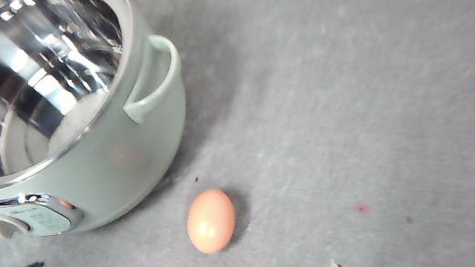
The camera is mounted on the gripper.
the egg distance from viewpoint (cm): 35.7
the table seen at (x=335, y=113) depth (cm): 39.4
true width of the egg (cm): 4.4
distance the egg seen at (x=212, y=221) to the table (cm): 16.0
